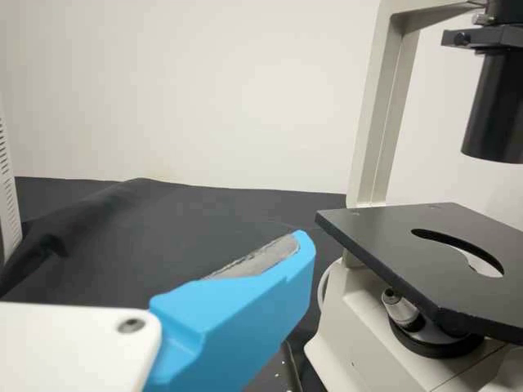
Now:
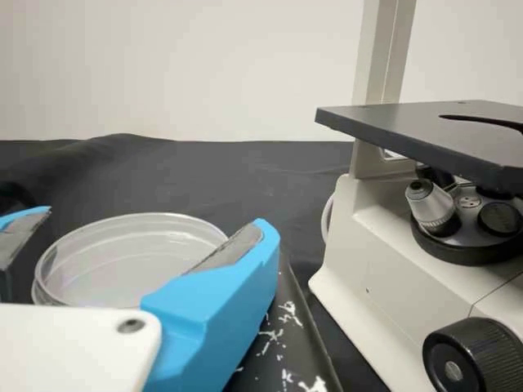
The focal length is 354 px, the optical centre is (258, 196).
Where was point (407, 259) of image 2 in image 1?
[383, 345]
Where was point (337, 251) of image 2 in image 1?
[329, 326]
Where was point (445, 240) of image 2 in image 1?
[412, 335]
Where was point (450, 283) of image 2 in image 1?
[414, 372]
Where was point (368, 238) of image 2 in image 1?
[354, 321]
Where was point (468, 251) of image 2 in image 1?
[429, 346]
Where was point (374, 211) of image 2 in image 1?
[360, 295]
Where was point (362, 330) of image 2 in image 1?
out of view
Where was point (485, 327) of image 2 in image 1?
out of view
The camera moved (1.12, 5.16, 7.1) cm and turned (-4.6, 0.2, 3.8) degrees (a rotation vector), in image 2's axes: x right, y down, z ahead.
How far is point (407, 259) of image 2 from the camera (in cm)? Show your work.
Match in image 1: (383, 345)
Lens distortion: small
Corrected for the turn = (383, 345) rotated by (4.6, -0.2, -3.8) degrees = (386, 304)
Parallax in y = 304 − 259 = 45 px
Pixels from centre = 304 − 196 = 108 px
Depth = (focal length × move down − pixels from centre × move ahead) / parallax = (354 × 5.16 − 108 × 7.1) / 45 = (1826.64 − 766.8) / 45 = 1059.84 / 45 = 23.6 cm
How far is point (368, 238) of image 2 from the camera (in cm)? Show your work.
Match in image 1: (354, 321)
Lens distortion: small
Corrected for the turn = (354, 321) rotated by (4.6, -0.2, -3.8) degrees = (357, 283)
Parallax in y = 283 − 238 = 45 px
Pixels from centre = 283 − 196 = 87 px
Depth = (focal length × move down − pixels from centre × move ahead) / parallax = (354 × 5.16 − 87 × 7.1) / 45 = (1826.64 − 617.7) / 45 = 1208.94 / 45 = 26.9 cm
